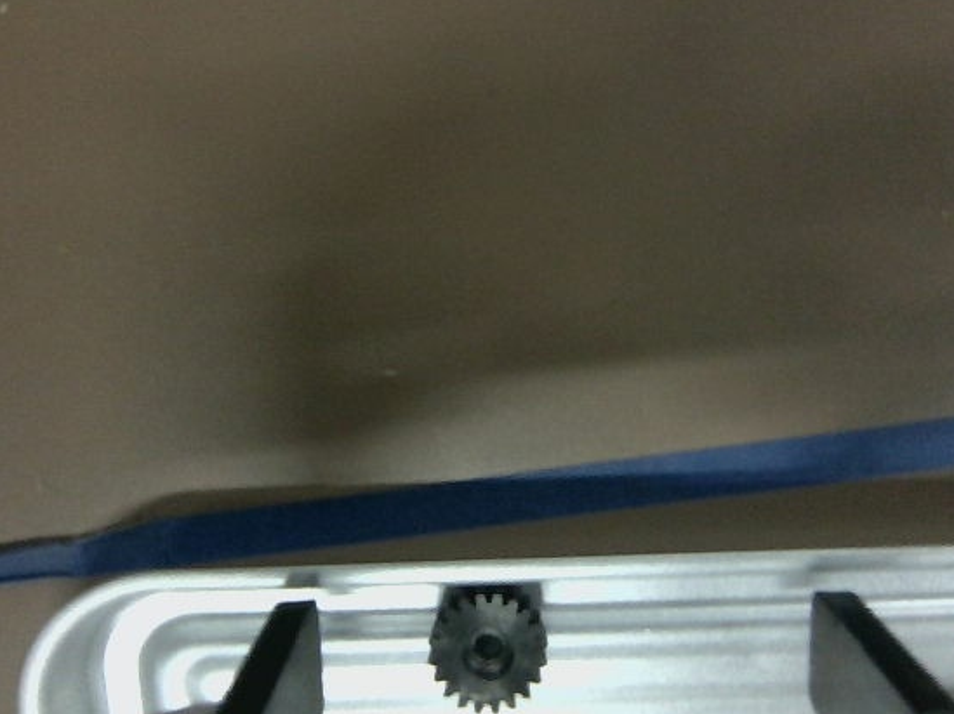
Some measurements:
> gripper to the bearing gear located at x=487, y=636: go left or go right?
The side of the gripper that the bearing gear located at x=487, y=636 is on is the left.
